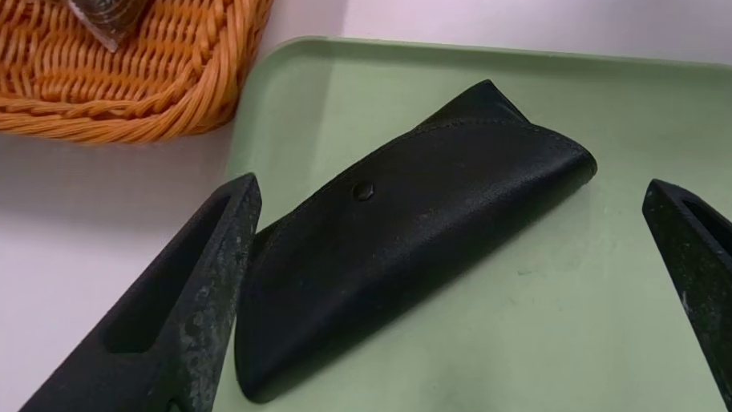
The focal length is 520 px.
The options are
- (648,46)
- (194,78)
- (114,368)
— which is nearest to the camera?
(114,368)

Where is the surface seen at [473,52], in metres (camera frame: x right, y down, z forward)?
(0.055, -0.079, 0.262)

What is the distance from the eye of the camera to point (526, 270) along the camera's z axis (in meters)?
0.24

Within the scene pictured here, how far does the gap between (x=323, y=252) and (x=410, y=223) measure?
0.129 feet

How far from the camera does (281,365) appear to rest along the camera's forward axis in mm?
214

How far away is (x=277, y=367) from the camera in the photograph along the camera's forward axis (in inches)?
8.43

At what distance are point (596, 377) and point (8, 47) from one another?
0.35 meters

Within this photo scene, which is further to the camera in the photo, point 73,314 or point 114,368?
point 73,314

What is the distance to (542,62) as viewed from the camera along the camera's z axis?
25.5cm

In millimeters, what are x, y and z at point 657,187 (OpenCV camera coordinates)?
(66, -4, 111)

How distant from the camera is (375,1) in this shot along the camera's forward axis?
294 millimetres

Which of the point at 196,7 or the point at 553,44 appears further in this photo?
the point at 196,7

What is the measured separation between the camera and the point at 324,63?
28.8 centimetres

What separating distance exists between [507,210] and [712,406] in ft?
0.40

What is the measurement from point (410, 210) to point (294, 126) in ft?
0.32

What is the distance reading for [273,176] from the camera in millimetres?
277

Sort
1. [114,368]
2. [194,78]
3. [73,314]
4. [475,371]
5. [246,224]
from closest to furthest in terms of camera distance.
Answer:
[114,368], [246,224], [194,78], [475,371], [73,314]

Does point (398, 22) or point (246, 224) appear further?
point (398, 22)

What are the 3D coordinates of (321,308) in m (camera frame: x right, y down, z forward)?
(-0.017, 0.042, 0.214)

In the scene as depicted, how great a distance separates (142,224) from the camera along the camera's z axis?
0.948 feet

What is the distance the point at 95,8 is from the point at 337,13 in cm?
12.4

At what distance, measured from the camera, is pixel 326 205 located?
0.23 metres

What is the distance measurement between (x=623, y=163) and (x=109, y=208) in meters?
0.27
